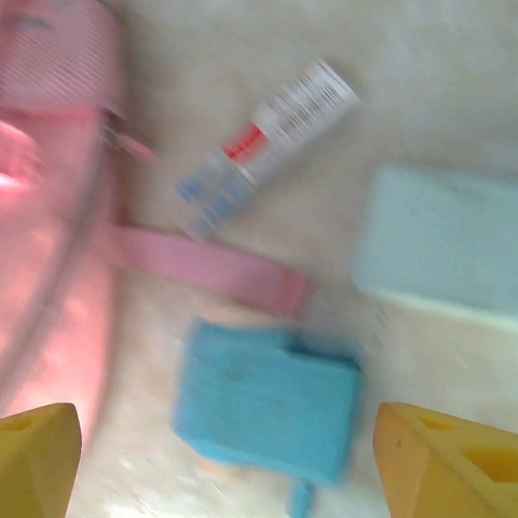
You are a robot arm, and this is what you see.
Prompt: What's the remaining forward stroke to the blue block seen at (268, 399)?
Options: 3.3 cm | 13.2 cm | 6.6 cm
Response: 6.6 cm

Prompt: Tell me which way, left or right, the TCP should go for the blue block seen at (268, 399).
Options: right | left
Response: right

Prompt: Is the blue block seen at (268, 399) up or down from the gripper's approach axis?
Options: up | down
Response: down

